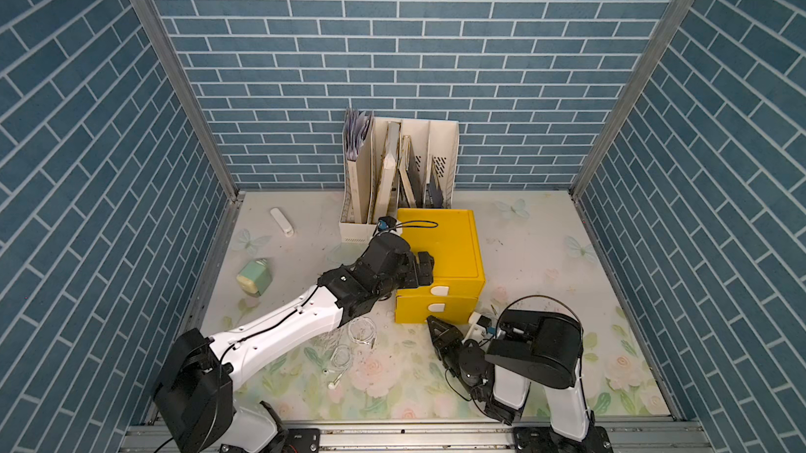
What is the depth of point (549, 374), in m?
0.499
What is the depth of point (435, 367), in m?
0.865
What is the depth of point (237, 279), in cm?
93.5
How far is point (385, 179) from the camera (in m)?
0.962
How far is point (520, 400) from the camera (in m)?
0.666
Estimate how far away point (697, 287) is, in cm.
78.3
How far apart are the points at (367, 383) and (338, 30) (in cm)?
83.8
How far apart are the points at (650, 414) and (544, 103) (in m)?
0.809
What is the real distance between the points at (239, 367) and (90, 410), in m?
0.489
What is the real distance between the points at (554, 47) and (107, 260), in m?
1.113
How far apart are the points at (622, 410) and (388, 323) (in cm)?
56.3
